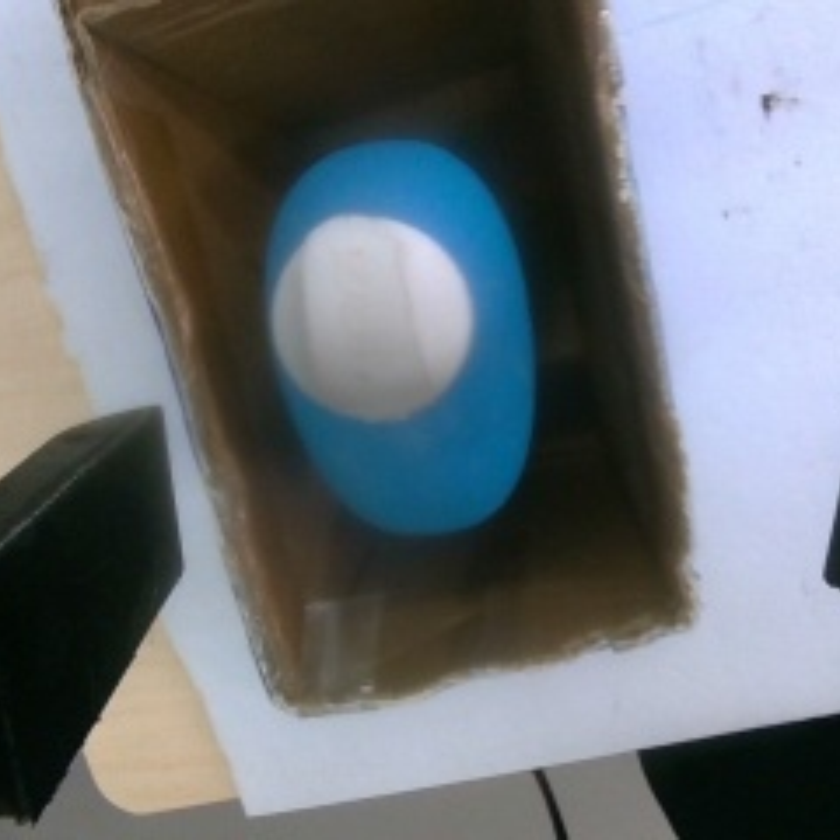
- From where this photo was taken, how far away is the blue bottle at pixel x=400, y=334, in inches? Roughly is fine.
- ~5 inches
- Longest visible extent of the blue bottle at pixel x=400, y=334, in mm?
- ~78 millimetres
